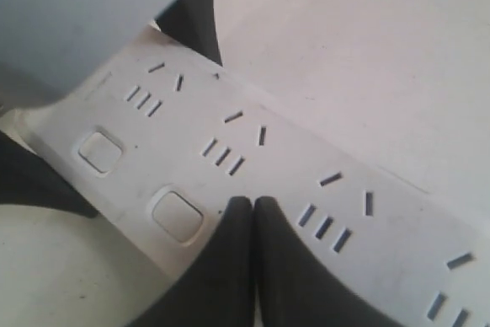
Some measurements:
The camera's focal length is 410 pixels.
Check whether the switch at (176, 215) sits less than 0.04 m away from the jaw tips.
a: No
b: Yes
b

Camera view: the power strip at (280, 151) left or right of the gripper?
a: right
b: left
a

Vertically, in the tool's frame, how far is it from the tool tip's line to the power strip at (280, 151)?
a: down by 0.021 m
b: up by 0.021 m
b

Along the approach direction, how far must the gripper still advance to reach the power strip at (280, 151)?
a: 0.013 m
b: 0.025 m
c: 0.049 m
a

